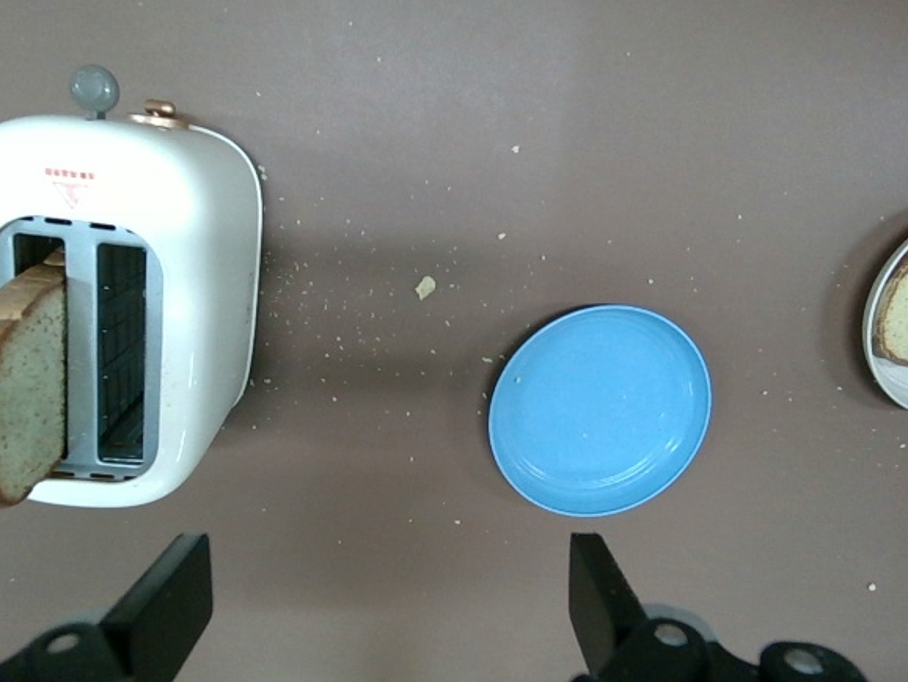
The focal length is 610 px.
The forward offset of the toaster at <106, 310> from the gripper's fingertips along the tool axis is 181 mm.
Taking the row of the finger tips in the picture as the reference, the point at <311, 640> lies below it.
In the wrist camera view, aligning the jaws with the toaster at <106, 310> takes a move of 173 mm to the left and 50 mm up.
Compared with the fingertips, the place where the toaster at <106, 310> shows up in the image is higher.
